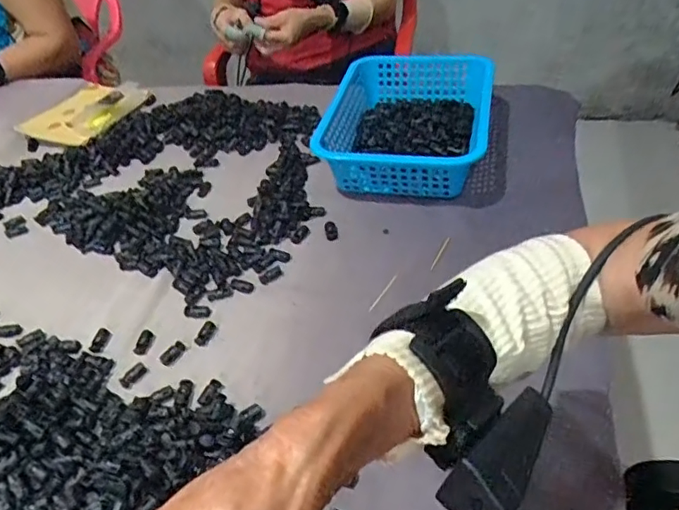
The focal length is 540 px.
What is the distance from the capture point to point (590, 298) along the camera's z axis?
289mm

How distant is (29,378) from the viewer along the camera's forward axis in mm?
548

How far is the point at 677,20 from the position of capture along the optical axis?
138.3 cm

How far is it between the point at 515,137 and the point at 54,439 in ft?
2.49

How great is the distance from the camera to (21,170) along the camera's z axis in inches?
33.64

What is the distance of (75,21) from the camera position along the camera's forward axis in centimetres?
128.2

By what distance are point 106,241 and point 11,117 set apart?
0.46 metres

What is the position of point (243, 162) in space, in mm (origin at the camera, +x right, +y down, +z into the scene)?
(-148, -142, 831)

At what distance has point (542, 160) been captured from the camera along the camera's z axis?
91.7 centimetres

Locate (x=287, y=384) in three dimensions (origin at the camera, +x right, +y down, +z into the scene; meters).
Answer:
(-0.051, 0.126, 0.525)

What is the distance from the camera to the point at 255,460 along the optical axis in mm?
190

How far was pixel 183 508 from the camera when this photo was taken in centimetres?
17.8

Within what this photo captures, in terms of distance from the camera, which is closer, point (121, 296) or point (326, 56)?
point (121, 296)

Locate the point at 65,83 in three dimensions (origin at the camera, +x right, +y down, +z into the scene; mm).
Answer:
(-537, -336, 1059)

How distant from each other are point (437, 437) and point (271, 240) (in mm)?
477

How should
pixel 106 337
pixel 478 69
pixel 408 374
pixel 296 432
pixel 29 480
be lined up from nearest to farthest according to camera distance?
pixel 296 432, pixel 408 374, pixel 29 480, pixel 106 337, pixel 478 69

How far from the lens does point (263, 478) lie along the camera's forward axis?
183mm

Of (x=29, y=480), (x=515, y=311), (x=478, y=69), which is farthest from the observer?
(x=478, y=69)

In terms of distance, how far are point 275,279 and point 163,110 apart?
486 millimetres

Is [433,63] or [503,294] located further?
[433,63]

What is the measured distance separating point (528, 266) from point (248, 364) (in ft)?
1.12

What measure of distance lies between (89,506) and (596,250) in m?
0.41

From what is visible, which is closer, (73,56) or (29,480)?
(29,480)
